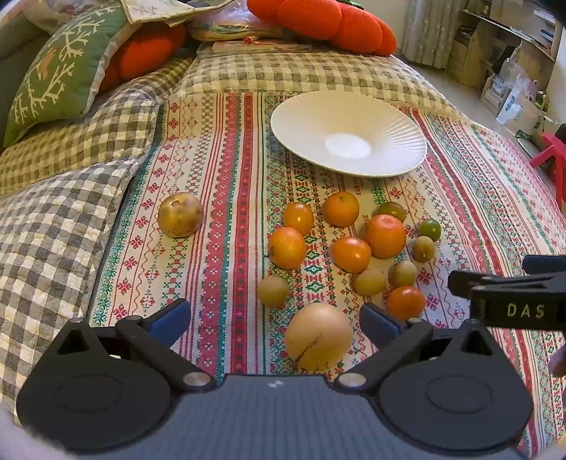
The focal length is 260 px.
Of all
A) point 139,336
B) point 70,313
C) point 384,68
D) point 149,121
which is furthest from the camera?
point 384,68

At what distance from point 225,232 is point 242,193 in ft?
0.187

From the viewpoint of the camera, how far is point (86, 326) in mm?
75

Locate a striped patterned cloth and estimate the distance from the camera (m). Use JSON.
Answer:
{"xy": [219, 212], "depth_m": 0.294}

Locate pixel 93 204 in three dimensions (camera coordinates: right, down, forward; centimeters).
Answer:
(-21.8, -4.5, 26.0)

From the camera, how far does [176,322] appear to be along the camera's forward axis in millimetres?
120

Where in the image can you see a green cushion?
[53,67]

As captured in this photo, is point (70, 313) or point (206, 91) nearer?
point (70, 313)

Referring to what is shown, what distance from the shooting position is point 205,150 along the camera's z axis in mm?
360

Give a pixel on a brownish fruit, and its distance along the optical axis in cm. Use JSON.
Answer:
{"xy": [179, 215], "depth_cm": 25.2}

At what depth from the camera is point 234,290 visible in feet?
0.792

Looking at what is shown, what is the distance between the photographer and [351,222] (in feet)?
0.875

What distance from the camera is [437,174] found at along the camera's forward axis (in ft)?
1.086

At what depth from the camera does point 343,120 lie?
36.5cm

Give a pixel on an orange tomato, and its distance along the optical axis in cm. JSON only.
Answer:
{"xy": [406, 302], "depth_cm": 20.5}

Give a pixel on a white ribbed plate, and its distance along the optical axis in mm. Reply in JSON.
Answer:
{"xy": [348, 132], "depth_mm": 362}

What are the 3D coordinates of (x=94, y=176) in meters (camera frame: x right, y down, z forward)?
(-0.232, -0.084, 0.276)

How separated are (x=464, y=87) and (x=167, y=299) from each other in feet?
8.168

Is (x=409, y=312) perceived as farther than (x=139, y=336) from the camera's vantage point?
Yes

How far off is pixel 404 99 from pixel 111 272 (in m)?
0.544

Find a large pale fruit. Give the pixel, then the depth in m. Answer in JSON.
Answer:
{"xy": [318, 335], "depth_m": 0.178}

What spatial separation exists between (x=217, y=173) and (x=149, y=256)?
0.139 metres

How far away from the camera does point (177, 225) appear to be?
253 mm
